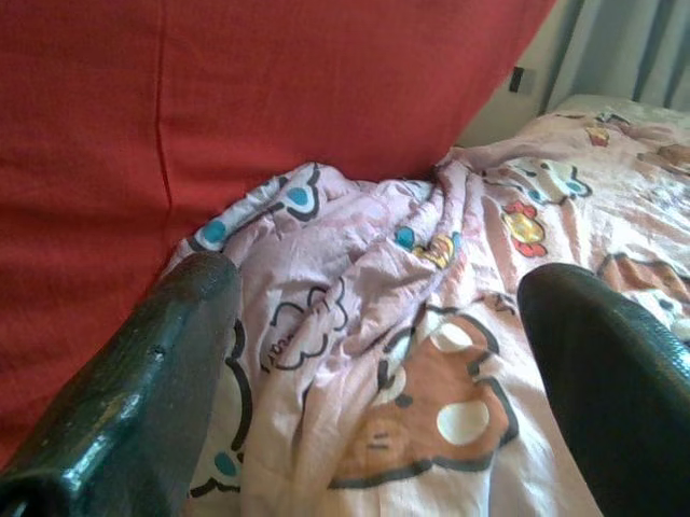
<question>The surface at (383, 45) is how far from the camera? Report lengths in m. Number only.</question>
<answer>0.479</answer>
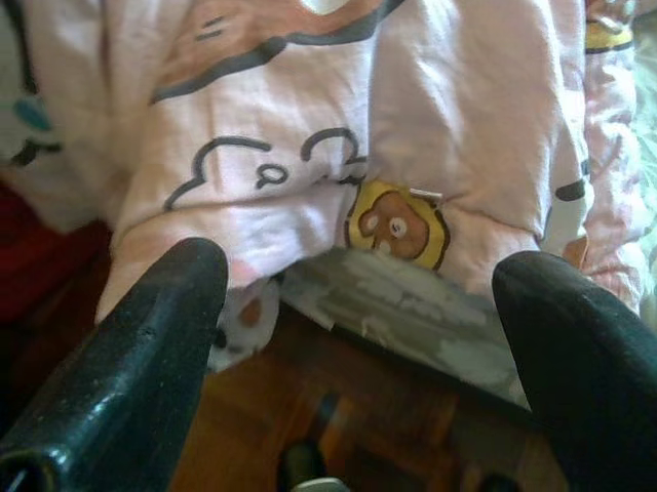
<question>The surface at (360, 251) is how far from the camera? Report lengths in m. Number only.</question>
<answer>0.308</answer>
